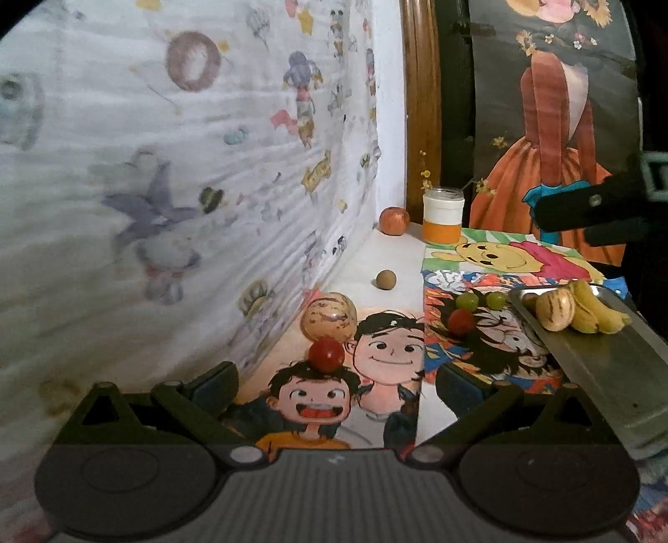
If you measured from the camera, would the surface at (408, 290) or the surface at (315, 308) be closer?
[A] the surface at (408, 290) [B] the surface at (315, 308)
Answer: [B] the surface at (315, 308)
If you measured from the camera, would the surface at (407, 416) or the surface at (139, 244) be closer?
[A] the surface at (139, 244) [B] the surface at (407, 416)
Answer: [A] the surface at (139, 244)
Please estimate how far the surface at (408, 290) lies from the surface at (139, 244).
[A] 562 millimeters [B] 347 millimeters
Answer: [B] 347 millimeters
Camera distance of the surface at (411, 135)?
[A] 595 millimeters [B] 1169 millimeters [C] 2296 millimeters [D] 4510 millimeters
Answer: [A] 595 millimeters
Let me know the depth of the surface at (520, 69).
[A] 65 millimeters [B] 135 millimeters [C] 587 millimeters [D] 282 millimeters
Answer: [C] 587 millimeters
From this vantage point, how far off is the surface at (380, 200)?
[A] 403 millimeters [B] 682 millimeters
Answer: [B] 682 millimeters
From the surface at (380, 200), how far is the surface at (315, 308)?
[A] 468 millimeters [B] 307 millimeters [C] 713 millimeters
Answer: [A] 468 millimeters
